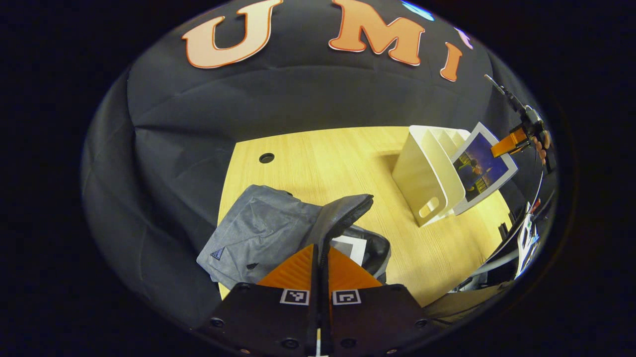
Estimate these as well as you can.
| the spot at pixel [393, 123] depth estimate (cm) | 73.6 |
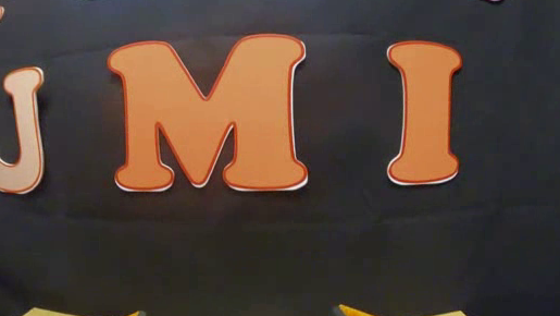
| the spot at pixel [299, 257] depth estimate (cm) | 66.9 |
